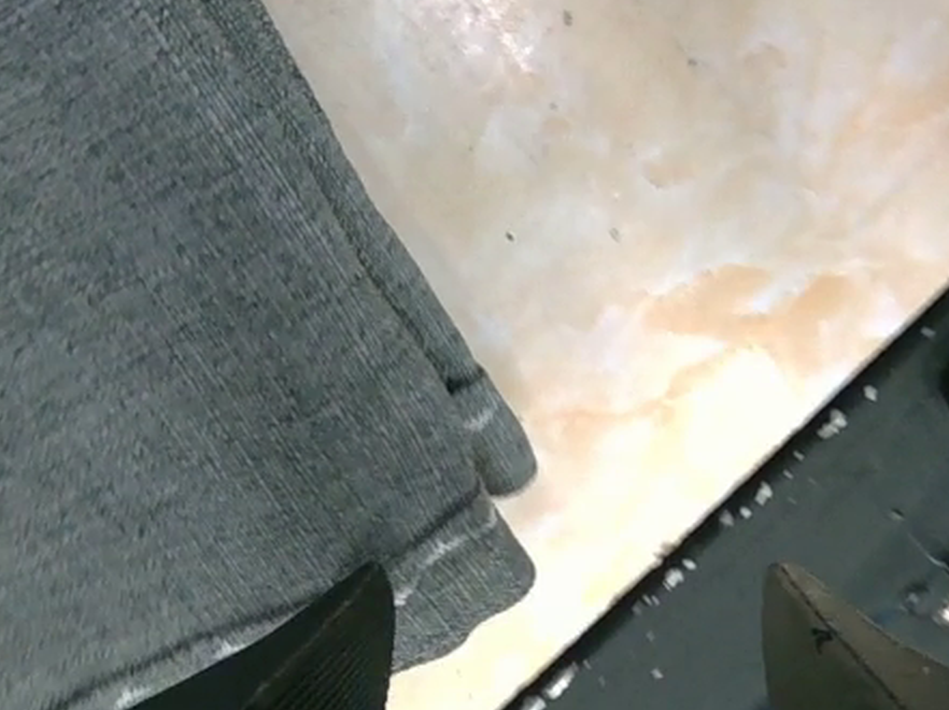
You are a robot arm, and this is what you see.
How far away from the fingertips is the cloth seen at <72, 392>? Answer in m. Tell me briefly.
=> The fingertips are 0.089 metres from the cloth seen at <72, 392>.
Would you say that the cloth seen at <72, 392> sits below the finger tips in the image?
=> No.
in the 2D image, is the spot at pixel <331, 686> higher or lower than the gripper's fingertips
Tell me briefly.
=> In the 2D image, the spot at pixel <331, 686> appears lower than the gripper's fingertips.
